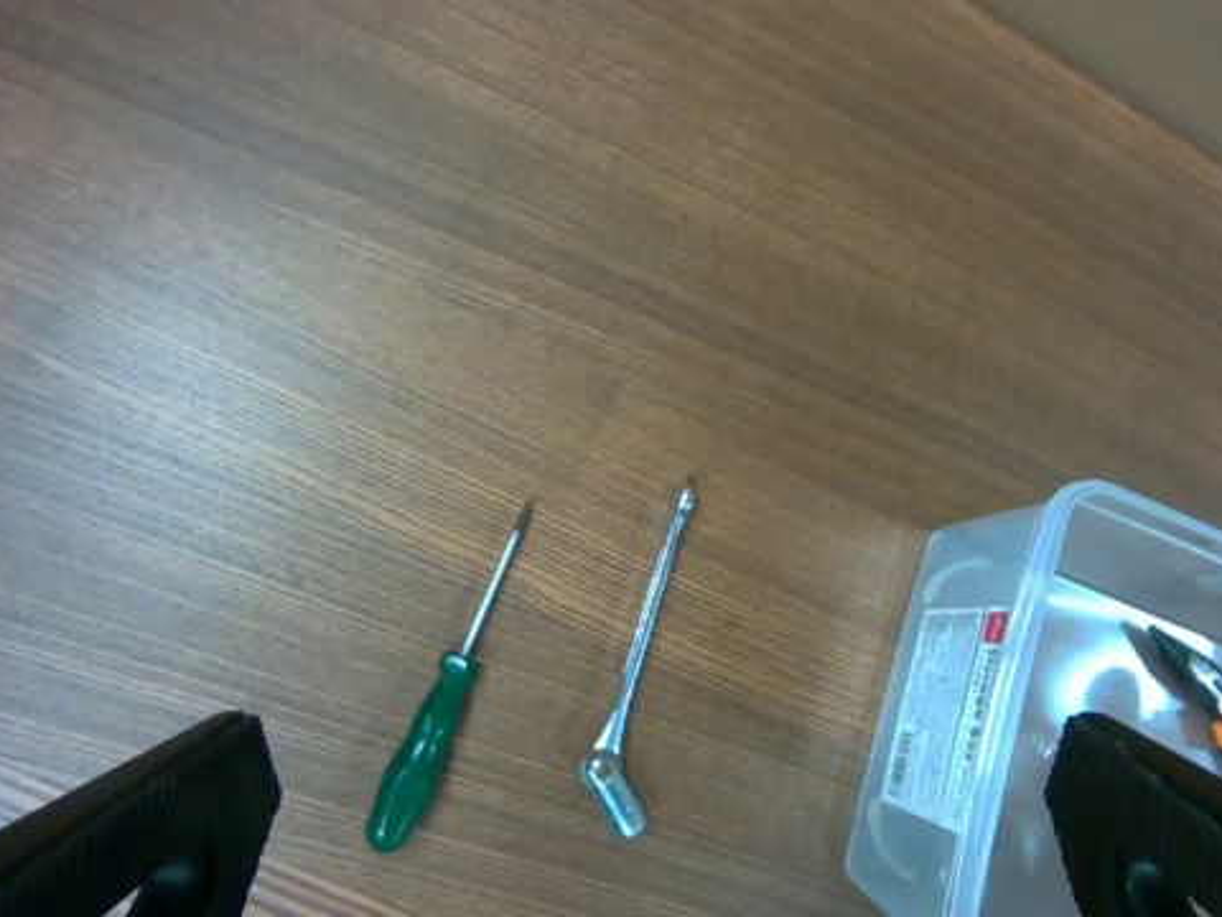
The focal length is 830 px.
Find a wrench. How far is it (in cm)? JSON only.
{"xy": [602, 773], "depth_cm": 33.0}
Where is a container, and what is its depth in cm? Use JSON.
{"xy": [963, 854], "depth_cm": 26.4}
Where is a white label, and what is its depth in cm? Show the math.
Position in the image: (948, 686)
Edge pixels: (921, 815), (965, 608)
Size in pixels = √((965 − 921)² + (815 − 608)²) = 212 px
Physical size ≈ 7.9 cm
Distance = focal length × physical size / size in pixels = 830 × 7.9 / 212 = 30.9 cm
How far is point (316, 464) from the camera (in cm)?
32.3
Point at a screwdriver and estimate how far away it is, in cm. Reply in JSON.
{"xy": [408, 785], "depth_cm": 30.5}
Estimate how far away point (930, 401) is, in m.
0.40
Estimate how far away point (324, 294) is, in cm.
33.4
